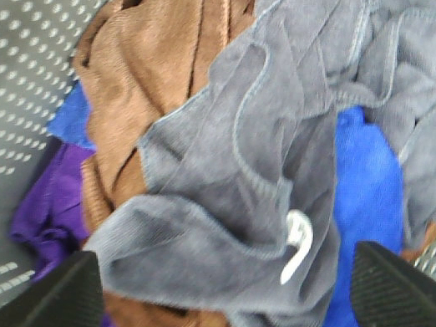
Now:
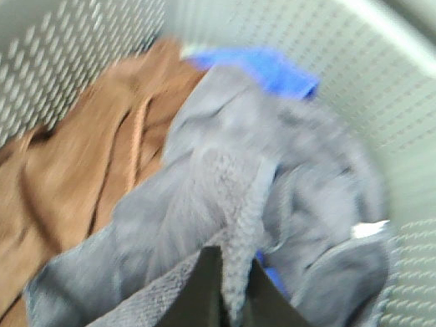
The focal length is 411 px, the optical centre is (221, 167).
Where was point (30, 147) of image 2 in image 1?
[124, 8]
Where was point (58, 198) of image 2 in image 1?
[156, 61]
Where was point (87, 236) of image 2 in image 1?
[187, 97]
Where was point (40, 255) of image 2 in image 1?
[146, 115]
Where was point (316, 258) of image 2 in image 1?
[428, 110]
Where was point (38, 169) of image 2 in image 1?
[133, 30]
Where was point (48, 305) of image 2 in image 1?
[158, 161]
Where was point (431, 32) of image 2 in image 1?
out of view
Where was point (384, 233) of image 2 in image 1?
out of view
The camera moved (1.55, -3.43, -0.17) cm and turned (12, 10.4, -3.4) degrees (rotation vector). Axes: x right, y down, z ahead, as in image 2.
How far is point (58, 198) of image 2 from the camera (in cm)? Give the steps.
Same point in image 1: (156, 61)
Lens distortion: small
With the camera's turn undone = (156, 61) rotated by (-12, -10.4, 3.4) degrees = (84, 141)
Shift in y = 141 - 198 = -57 px
Pixels from centre = 141 - 167 = -26 px
Depth = (focal length * move down - pixels from centre * move ahead) / shift = (411 * (-3.43) - (-26) * (-0.17)) / (-57) = (-1409.73 - 4.42) / (-57) = -1414.15 / (-57) = 24.8 cm
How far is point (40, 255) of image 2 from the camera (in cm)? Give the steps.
Same point in image 1: (146, 115)
Lens distortion: small
With the camera's turn undone = (146, 115) rotated by (-12, -10.4, 3.4) degrees = (67, 194)
Shift in y = 194 - 255 = -61 px
Pixels from centre = 194 - 167 = 27 px
Depth = (focal length * move down - pixels from centre * move ahead) / shift = (411 * (-3.43) - 27 * (-0.17)) / (-61) = (-1409.73 - (-4.59)) / (-61) = -1405.14 / (-61) = 23.0 cm
